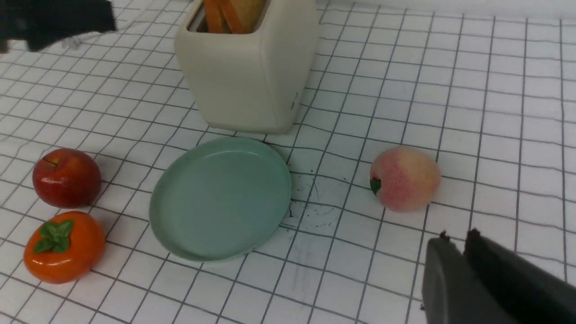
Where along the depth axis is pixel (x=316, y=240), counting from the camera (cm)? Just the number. 49.0
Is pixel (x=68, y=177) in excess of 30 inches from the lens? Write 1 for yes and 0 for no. 0
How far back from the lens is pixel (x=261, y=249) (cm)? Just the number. 49.5
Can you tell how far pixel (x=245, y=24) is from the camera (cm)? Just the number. 48.7
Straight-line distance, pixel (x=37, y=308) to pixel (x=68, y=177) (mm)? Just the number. 162
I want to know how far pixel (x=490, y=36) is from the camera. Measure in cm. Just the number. 65.5
